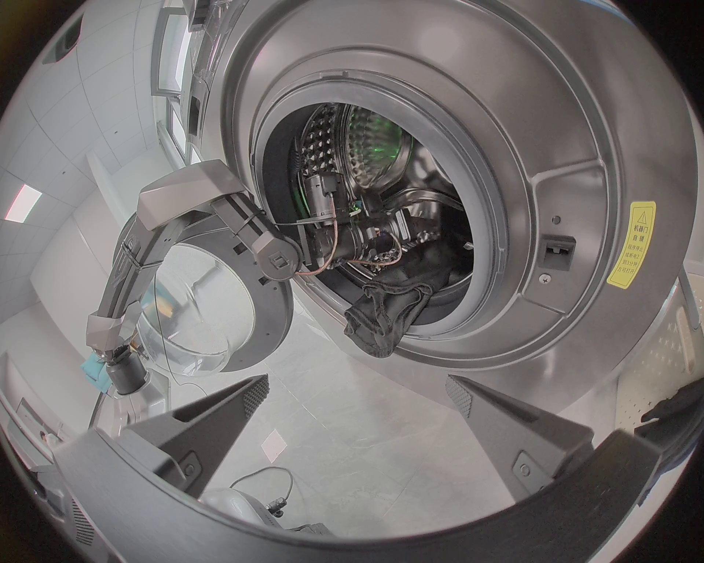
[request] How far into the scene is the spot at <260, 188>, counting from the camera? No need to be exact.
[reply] 235 mm
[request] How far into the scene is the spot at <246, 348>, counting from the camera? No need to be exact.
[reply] 420 mm
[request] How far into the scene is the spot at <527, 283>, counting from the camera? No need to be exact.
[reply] 102 mm
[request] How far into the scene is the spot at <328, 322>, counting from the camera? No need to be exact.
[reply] 477 mm
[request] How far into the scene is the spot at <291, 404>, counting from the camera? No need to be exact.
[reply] 574 mm
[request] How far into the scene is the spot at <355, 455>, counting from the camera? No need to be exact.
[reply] 384 mm
